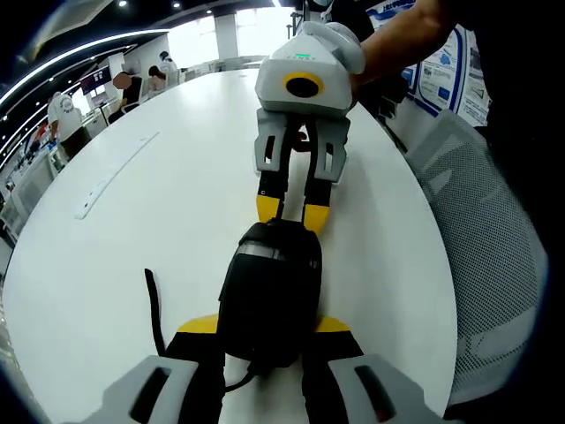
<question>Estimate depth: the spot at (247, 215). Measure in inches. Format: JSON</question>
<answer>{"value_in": 8.1}</answer>
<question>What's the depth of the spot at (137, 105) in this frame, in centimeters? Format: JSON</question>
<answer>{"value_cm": 180.1}</answer>
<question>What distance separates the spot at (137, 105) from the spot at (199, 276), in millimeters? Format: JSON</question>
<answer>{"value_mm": 3082}</answer>
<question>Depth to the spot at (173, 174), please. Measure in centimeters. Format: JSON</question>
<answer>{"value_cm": 25.8}</answer>
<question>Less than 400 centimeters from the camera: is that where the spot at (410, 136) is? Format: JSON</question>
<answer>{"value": true}</answer>
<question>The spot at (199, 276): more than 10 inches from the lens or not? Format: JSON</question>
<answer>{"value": false}</answer>
